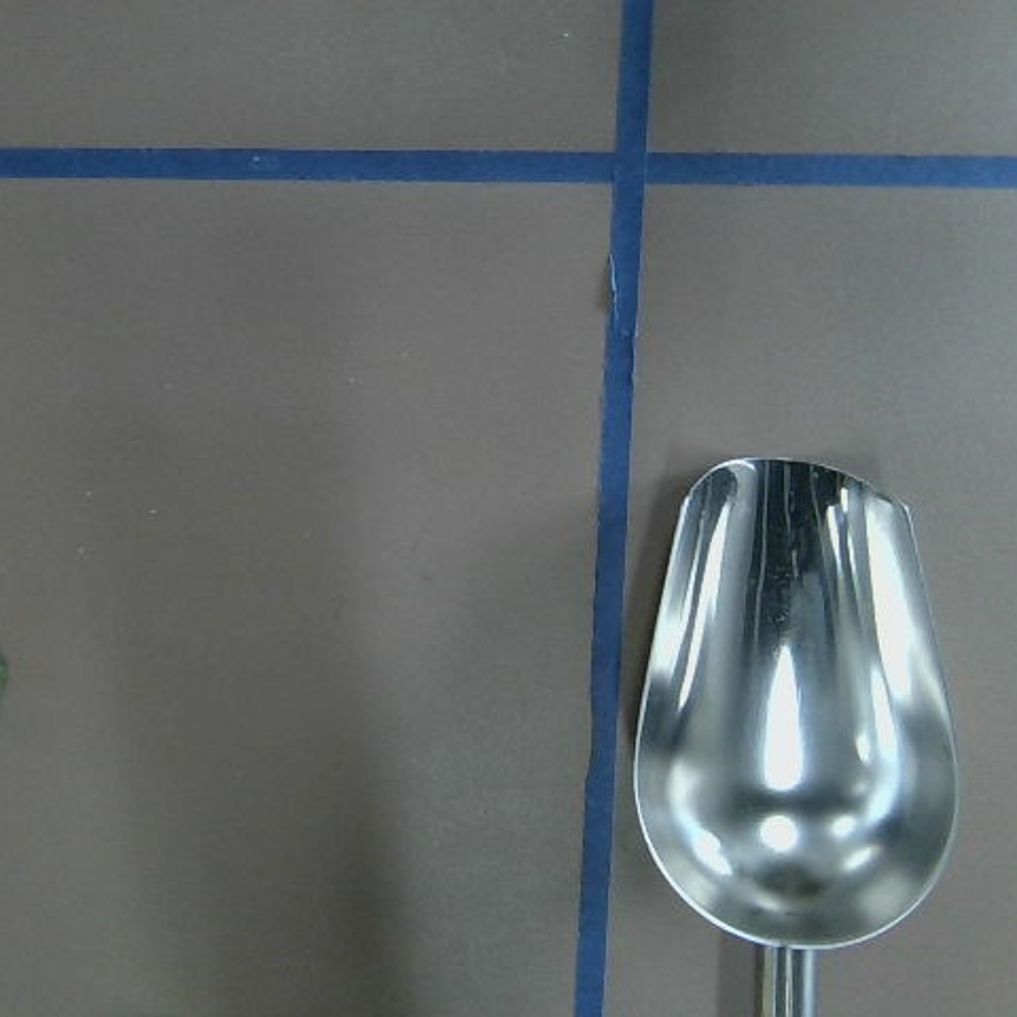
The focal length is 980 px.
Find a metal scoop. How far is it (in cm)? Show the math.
Pixel: (795, 772)
Edge pixels: (638, 738), (952, 738)
Size in the image = 952 − 638 = 314 px
Real size ≈ 9.8 cm
Distance from the camera = focal length × real size ÷ size in the image = 980 × 9.8 ÷ 314 = 30.6 cm
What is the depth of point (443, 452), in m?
0.333
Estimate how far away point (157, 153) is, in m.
0.328
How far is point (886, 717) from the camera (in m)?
0.314
